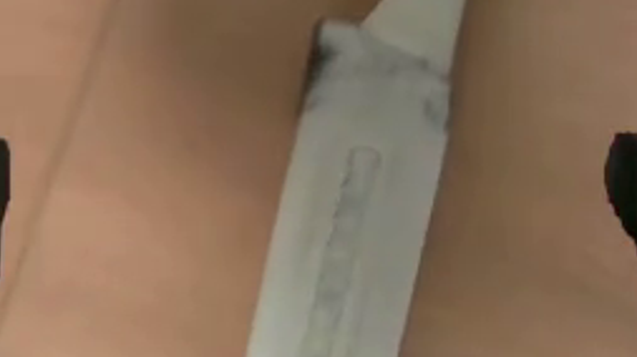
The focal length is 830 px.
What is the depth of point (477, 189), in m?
0.243
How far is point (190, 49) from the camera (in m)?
0.252
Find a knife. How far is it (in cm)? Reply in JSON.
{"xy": [371, 202], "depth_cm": 22.6}
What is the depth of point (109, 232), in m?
0.239
